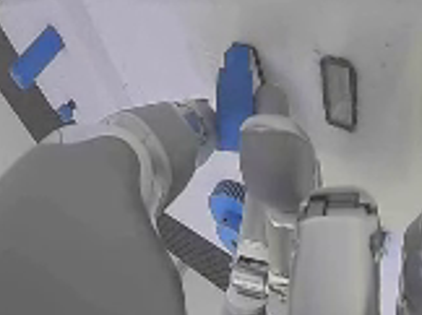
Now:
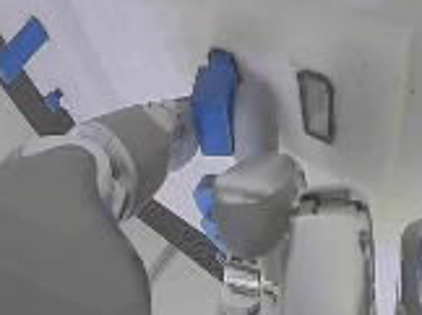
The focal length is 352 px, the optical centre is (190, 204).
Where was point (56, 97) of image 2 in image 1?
[68, 109]
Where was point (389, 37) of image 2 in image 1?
[409, 18]
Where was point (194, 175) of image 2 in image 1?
[210, 181]
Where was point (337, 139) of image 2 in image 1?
[359, 124]
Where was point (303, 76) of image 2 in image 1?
[326, 63]
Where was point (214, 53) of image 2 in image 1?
[236, 49]
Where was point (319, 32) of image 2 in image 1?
[342, 18]
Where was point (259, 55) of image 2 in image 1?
[280, 49]
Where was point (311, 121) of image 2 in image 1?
[333, 109]
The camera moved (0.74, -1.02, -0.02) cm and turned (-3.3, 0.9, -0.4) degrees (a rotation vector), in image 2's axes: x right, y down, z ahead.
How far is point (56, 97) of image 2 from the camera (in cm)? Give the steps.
In image 1: (68, 109)
Lens distortion: too large to triangulate
Estimated depth ≈ 28.6 cm
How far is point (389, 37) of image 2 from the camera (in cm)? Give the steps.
In image 1: (409, 18)
Lens distortion: too large to triangulate
Estimated depth ≈ 7.9 cm
